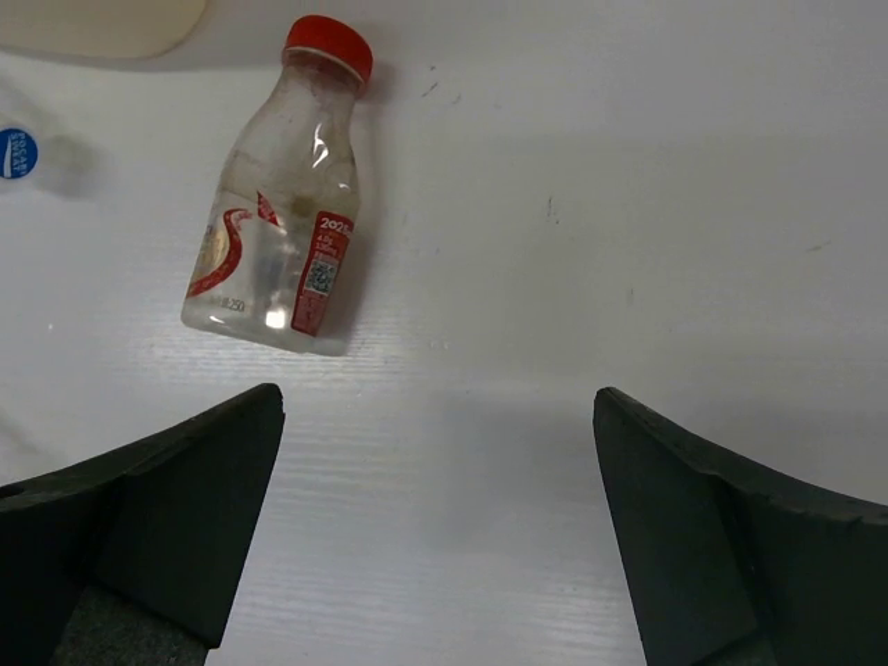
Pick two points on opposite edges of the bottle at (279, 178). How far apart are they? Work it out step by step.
Real size ≈ 5.7 cm
Endpoints: (226, 163), (358, 200)
Apparent size = √((358 − 226)² + (200 − 163)²) = 137 px
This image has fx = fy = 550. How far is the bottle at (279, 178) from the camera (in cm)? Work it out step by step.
Distance = focal length × real size / apparent size = 550 × 5.7 / 137 = 22.9 cm
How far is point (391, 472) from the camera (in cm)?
25.9
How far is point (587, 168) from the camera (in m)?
0.261
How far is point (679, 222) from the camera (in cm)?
25.5
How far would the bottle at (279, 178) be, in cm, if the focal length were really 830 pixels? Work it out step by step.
Distance = focal length × real size / apparent size = 830 × 5.7 / 137 = 34.5 cm
